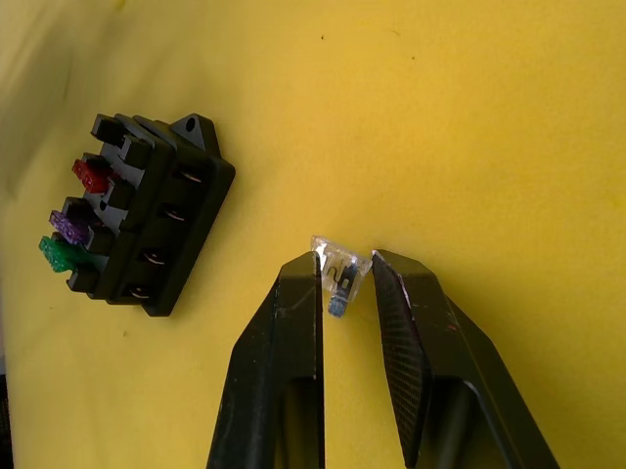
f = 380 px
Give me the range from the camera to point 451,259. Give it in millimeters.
91
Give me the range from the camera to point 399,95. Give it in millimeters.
105
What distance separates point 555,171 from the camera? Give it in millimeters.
83
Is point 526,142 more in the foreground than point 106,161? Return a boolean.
true
